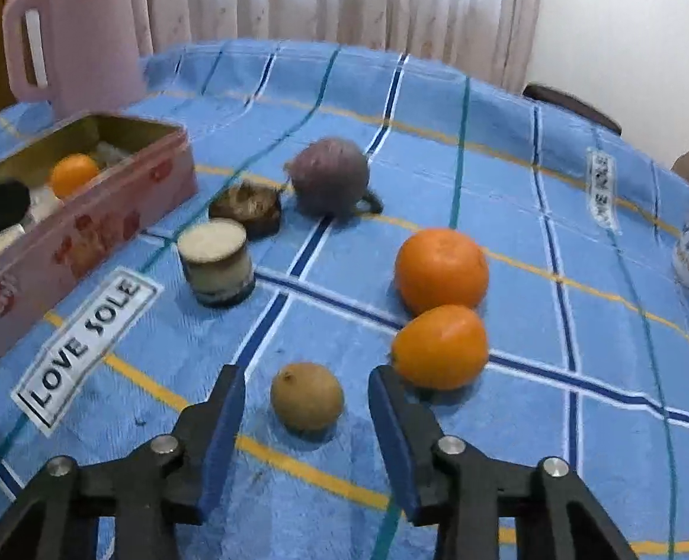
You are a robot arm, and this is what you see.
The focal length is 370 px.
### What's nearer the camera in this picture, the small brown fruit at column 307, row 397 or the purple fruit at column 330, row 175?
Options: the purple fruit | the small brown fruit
the small brown fruit

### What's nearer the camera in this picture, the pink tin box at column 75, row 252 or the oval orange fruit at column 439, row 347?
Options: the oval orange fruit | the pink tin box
the oval orange fruit

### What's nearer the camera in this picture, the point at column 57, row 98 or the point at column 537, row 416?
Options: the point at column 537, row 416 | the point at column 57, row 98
the point at column 537, row 416

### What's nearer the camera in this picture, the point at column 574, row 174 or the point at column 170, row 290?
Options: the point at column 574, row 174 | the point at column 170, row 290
the point at column 170, row 290

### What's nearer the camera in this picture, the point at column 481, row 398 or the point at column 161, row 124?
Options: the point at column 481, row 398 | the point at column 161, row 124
the point at column 481, row 398

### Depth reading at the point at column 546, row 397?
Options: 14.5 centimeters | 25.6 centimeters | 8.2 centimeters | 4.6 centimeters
14.5 centimeters

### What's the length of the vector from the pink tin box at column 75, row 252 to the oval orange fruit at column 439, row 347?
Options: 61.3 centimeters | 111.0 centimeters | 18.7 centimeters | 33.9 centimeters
18.7 centimeters

